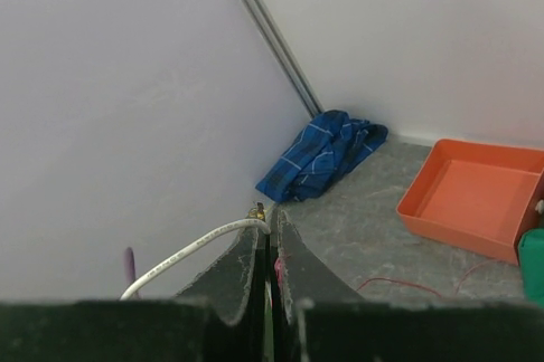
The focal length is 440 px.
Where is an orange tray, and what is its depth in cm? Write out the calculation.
Location: (472, 198)
Edge pixels: (419, 172), (536, 208)
Apparent size = √((536 - 419)² + (208 - 172)²) = 122 px
True size ≈ 20.3 cm
Depth = focal length · true size / apparent size = 440 · 20.3 / 122 = 73.2 cm
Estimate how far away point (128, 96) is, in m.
0.806
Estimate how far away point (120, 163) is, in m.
0.817
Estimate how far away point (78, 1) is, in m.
0.722
